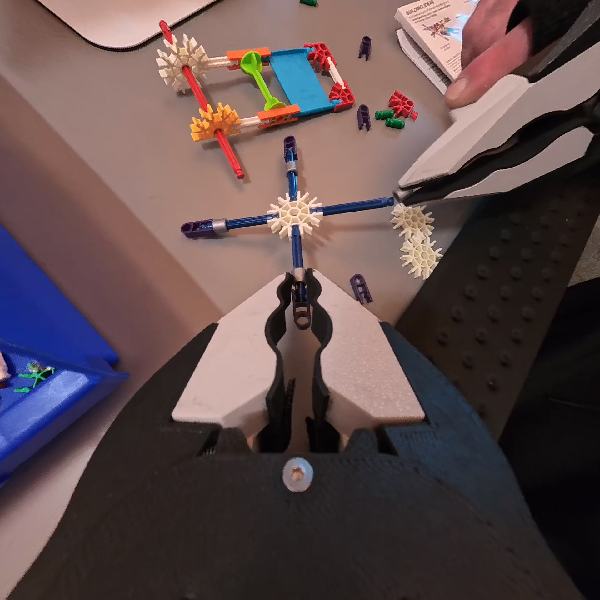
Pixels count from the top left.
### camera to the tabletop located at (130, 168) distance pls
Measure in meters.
0.184 m

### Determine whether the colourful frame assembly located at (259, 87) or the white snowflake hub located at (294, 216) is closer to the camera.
the white snowflake hub

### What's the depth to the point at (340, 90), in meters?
0.230 m

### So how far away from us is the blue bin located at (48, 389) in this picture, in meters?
0.103 m

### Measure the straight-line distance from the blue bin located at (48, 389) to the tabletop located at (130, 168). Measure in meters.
0.157 m

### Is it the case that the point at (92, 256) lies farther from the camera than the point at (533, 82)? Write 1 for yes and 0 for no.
1

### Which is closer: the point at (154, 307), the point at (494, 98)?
the point at (494, 98)

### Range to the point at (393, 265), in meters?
0.206 m

